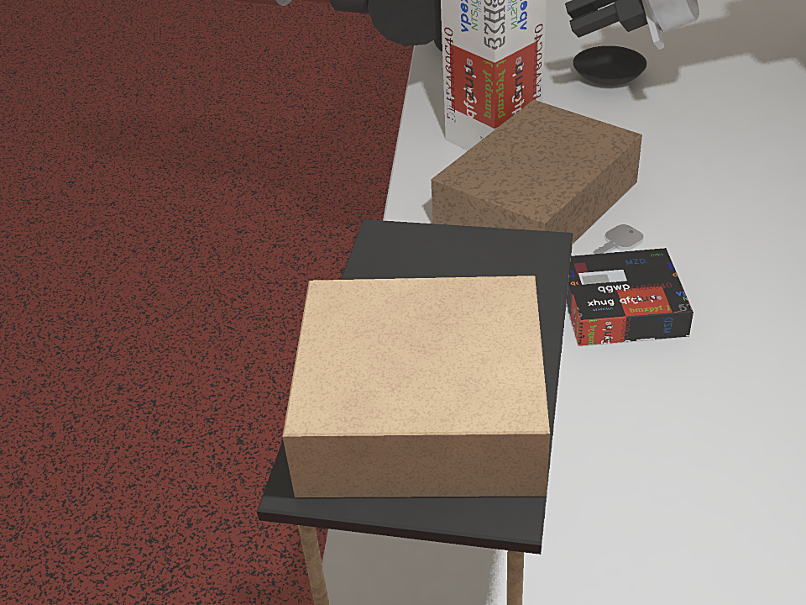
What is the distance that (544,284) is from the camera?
51.3 cm

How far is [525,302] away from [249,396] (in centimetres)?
119.5

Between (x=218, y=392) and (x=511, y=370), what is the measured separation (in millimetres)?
1241

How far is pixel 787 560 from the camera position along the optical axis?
1.989 ft

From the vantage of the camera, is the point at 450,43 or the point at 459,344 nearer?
the point at 459,344

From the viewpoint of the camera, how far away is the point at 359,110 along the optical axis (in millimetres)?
2242

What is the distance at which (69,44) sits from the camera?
8.462 ft

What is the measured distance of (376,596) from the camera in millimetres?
604

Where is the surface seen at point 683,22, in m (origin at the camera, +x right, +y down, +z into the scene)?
(0.240, -0.240, 0.871)

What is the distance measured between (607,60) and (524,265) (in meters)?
0.62

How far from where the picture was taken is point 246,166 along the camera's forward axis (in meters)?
2.10

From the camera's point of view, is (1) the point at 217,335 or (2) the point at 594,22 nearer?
(2) the point at 594,22

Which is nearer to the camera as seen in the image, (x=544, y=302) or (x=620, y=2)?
(x=544, y=302)

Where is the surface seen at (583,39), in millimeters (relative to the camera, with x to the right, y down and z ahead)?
(201, -291, 1125)

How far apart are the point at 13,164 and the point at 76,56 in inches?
19.10

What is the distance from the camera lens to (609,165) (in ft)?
2.78

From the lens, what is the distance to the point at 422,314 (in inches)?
17.39
